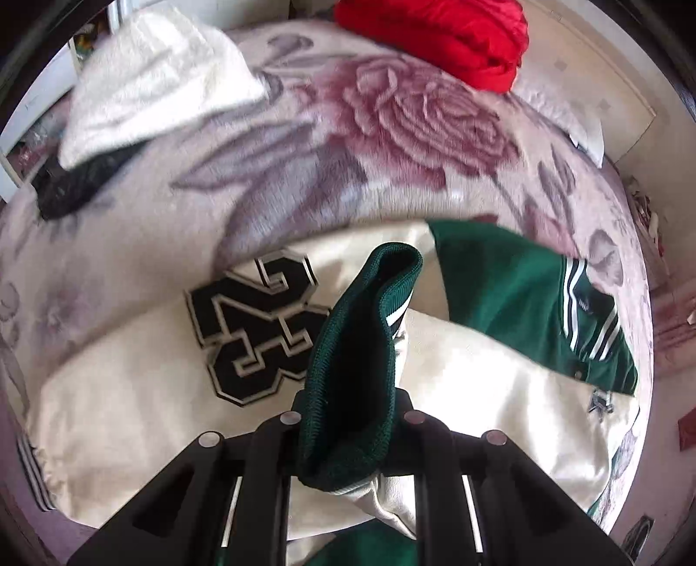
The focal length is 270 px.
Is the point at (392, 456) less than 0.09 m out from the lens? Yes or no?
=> yes
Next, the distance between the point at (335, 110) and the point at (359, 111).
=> Roughly 3.6 cm in a straight line.
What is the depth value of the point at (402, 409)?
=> Approximately 8.1 cm.
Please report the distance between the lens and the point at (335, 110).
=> Approximately 31.2 cm.
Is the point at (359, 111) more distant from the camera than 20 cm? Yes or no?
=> yes
